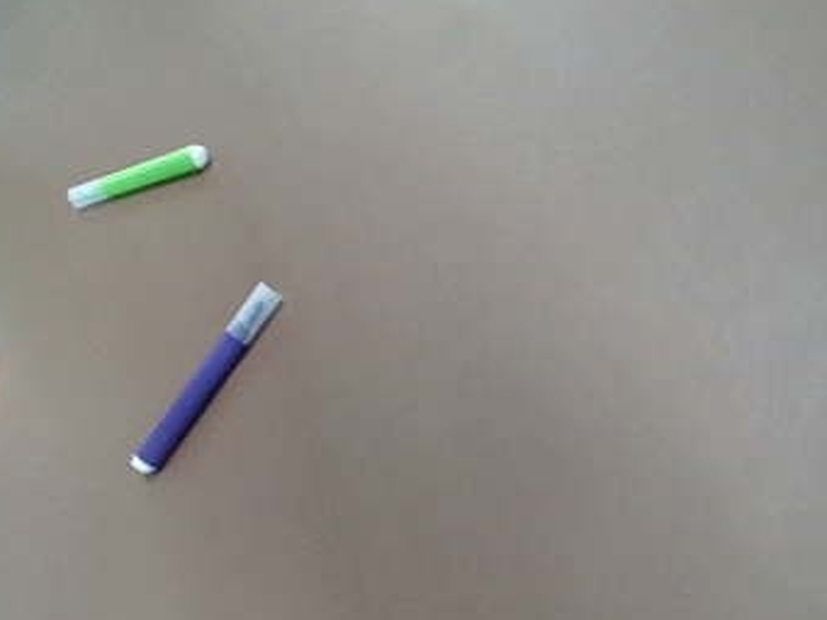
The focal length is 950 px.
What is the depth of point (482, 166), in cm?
50.3
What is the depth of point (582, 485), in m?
0.406
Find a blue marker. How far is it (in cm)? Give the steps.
Location: (205, 382)
Edges: (141, 470), (273, 290)
Size in the image = sqrt((273 - 141)^2 + (470 - 290)^2) = 223 px
Physical size ≈ 13.1 cm
Depth = focal length * physical size / size in the image = 950 * 13.1 / 223 = 55.8 cm
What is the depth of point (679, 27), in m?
0.464
